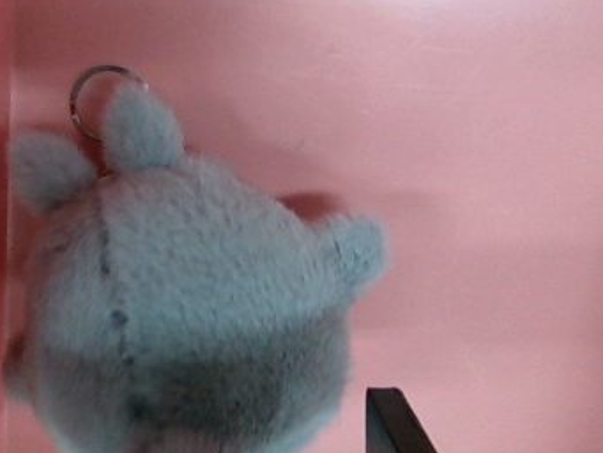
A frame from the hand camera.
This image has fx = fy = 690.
How far must the fingertips go to be at the pink bin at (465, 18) in centimeters? No need to be exact. Digits only.
=> 13
which way in the cam pic up or down so the jaws face the small grey plush toy
=> up
